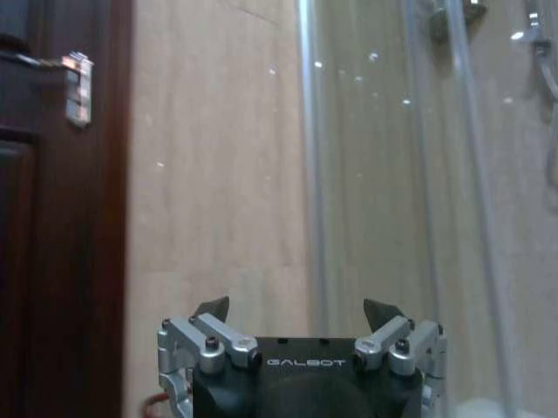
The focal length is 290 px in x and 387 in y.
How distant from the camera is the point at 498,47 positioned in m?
1.16

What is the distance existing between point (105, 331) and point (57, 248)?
213mm

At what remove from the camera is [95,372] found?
585mm

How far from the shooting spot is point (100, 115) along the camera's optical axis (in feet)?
2.19

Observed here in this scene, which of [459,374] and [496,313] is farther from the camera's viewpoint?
[459,374]

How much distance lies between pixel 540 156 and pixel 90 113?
1.46 meters

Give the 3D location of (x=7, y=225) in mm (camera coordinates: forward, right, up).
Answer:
(632, -616, -24)

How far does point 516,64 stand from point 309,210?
3.130 feet

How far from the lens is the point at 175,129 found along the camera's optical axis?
2.431ft

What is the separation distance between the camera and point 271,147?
34.42 inches

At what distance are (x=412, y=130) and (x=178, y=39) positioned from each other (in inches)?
35.03

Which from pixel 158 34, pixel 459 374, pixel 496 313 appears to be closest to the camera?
pixel 496 313

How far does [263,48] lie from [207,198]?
0.42 m

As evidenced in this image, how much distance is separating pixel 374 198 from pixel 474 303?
0.60 m

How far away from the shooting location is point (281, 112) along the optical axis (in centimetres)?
90.9

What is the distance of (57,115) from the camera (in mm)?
700

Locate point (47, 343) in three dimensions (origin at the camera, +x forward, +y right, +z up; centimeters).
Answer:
(64.0, -53.5, -22.5)

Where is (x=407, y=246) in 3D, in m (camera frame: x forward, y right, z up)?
(1.052, 0.463, -0.097)

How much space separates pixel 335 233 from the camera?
0.90 meters

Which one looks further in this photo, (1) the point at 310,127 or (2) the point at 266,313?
(1) the point at 310,127

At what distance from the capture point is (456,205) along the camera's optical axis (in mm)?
1188

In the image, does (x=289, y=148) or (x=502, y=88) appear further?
(x=502, y=88)

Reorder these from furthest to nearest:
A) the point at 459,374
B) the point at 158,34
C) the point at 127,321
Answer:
the point at 459,374 > the point at 158,34 > the point at 127,321
